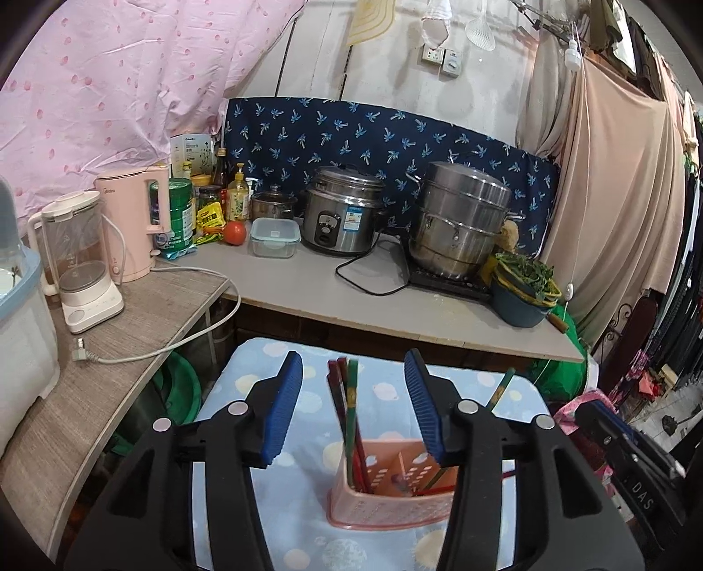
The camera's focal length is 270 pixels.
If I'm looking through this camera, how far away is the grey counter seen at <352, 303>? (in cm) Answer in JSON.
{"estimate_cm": 63.7}
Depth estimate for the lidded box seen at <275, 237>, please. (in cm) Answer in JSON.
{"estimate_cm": 73.0}
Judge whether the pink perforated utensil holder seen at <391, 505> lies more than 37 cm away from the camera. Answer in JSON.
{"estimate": false}
